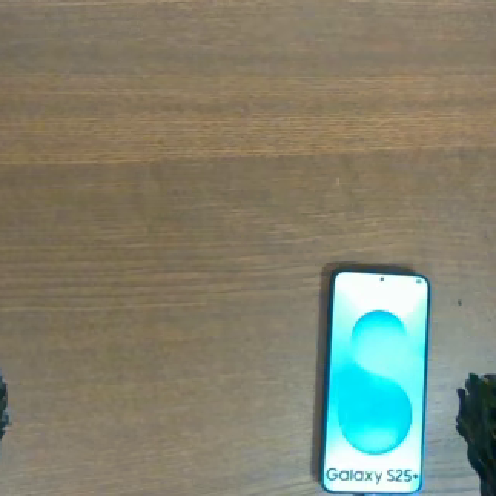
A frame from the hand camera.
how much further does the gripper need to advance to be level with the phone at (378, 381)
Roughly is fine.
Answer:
approximately 0.20 m
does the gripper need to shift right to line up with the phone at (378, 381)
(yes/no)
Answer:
yes
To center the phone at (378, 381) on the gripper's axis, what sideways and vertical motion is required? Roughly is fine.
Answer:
right: 0.10 m, down: 0.19 m
